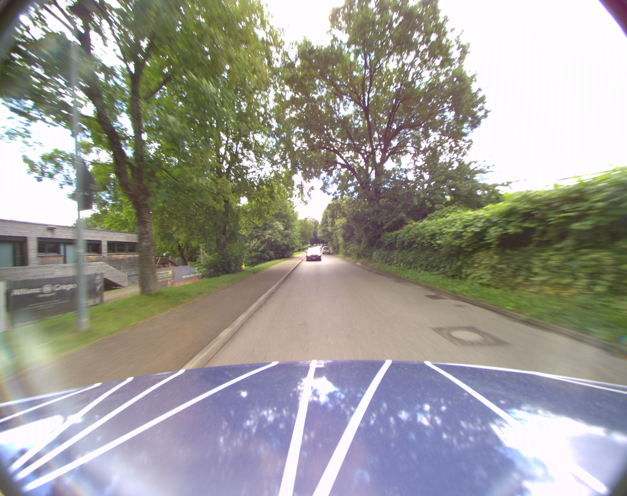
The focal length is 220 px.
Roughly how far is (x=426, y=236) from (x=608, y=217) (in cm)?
569

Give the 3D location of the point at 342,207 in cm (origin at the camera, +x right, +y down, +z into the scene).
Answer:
(320, -495, 2541)

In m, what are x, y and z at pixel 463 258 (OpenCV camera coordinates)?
(4.79, 0.25, 7.11)

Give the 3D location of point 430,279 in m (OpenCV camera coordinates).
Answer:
(4.54, 1.12, 8.61)

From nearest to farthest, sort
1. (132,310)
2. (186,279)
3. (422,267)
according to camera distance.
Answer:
(132,310)
(422,267)
(186,279)

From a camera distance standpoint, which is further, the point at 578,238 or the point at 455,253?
the point at 455,253

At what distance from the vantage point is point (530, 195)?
187 inches

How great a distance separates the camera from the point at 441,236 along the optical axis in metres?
8.34

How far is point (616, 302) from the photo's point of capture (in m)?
3.54

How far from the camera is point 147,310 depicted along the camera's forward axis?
5.55 metres

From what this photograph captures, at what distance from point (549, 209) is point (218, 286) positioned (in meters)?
10.1

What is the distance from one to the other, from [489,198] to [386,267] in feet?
21.5

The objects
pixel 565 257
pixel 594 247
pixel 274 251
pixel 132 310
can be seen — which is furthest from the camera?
pixel 274 251

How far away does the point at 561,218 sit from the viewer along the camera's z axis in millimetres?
4533

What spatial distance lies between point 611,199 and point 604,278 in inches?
51.2

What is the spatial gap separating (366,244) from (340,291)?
470 inches

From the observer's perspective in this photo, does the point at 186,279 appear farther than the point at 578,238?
Yes

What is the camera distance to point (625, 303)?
3393 mm

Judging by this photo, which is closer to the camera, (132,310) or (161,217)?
(132,310)

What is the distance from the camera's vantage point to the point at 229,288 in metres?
8.99

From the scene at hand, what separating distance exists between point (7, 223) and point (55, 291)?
6.20 meters

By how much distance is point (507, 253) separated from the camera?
5877 mm

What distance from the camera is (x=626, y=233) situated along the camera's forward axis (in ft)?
11.8
